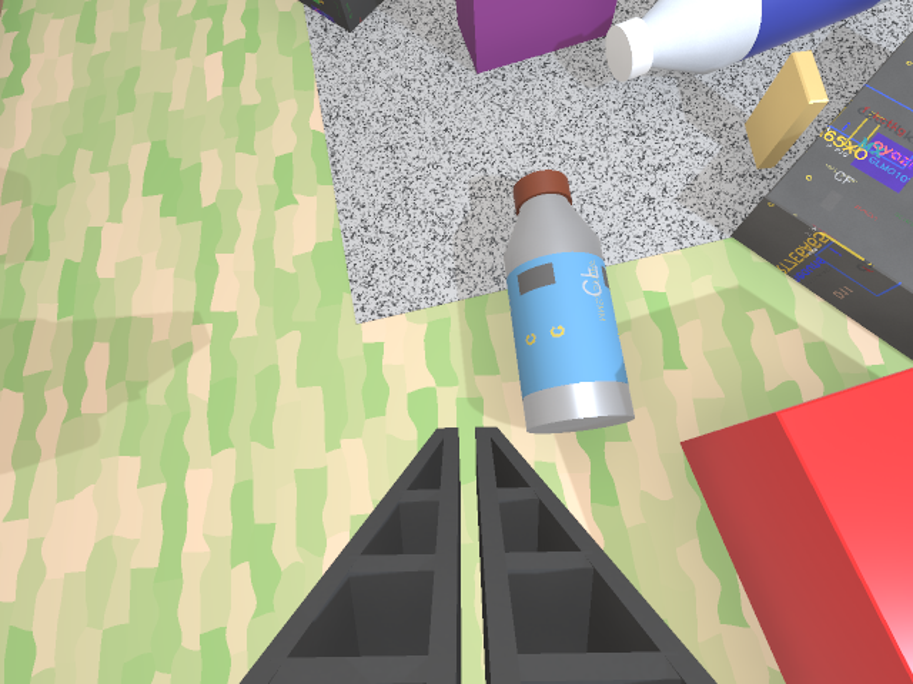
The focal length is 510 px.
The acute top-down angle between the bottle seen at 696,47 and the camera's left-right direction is 22 deg.
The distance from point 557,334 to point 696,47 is 192 millimeters.
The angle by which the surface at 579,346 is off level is 3 deg.
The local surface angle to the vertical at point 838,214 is 90 deg.
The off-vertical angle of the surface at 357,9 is 0 deg.
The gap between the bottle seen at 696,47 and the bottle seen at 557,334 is 78 millimeters.
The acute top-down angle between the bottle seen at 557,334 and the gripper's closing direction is 86 deg.
